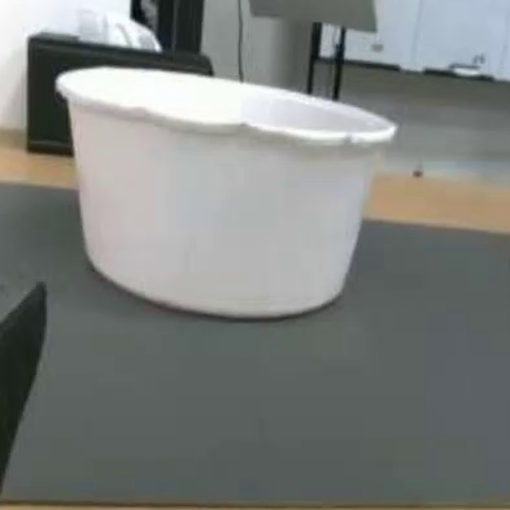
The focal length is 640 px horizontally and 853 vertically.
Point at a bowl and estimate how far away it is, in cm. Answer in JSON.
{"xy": [227, 192], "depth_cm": 35.8}
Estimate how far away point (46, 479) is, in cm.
25.2
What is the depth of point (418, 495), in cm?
27.6
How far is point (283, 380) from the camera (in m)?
0.34
